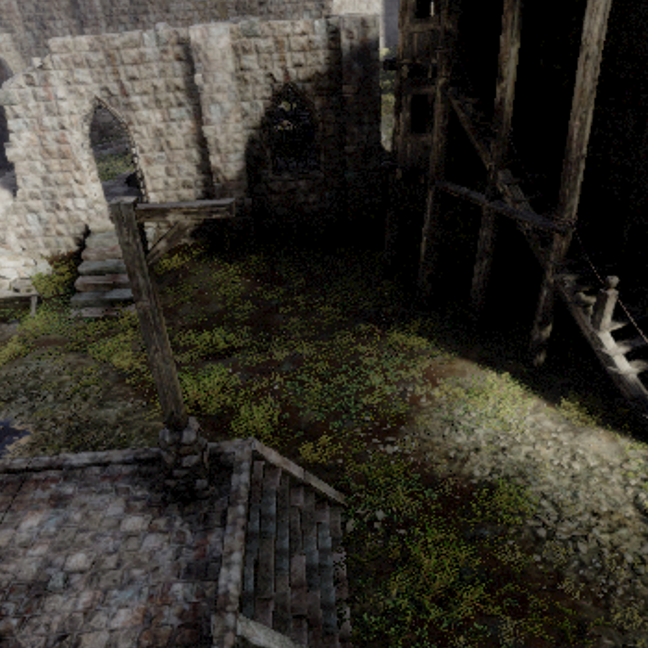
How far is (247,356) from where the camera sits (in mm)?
16842

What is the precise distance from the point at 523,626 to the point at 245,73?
19220 mm

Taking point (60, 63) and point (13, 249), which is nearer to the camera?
point (60, 63)

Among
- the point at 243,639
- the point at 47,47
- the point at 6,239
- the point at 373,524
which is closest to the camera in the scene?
the point at 243,639

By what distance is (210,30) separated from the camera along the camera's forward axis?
805 inches

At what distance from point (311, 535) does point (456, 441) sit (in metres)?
4.30

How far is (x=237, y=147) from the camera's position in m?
22.1

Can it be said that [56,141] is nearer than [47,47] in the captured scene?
Yes

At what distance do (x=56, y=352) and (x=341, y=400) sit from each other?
8.84 meters

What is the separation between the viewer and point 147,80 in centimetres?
2135

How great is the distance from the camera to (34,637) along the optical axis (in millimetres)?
7460

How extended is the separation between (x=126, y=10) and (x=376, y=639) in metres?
39.9

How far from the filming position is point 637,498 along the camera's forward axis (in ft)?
35.9

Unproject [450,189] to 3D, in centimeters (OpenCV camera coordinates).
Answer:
(346, -357, 1644)

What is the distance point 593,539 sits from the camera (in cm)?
1013

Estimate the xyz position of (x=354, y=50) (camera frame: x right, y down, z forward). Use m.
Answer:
(1.05, -9.10, 20.84)

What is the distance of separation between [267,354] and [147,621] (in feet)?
31.7

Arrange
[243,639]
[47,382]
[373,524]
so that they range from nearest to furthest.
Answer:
[243,639] < [373,524] < [47,382]

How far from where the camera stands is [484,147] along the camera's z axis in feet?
49.5

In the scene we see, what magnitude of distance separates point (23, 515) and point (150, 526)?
2219 mm

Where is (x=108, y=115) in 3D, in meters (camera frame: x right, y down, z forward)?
(-12.50, -11.89, 35.76)

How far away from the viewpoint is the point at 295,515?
401 inches

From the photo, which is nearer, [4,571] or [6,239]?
[4,571]
